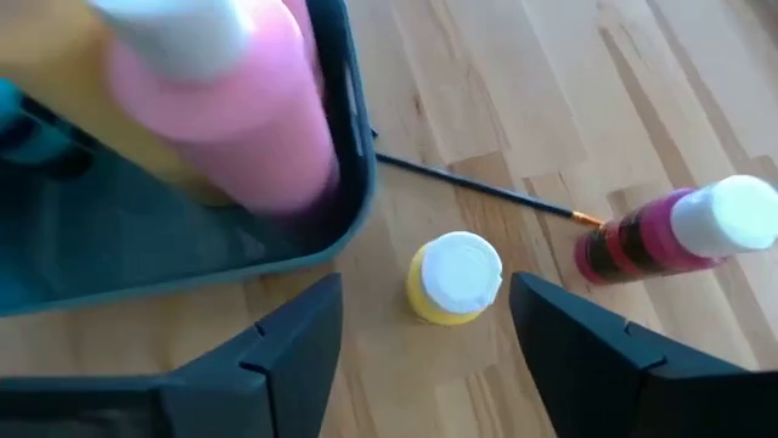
wrist-cam TCP alignment to the yellow bottle located at (52, 32)	left by 9.8 cm and up by 6.5 cm
sideways alignment to the white cap located at (460, 263)	right by 1.0 cm
the smooth plastic bottle located at (212, 74) offset from gripper (L/R)	left by 5.3 cm
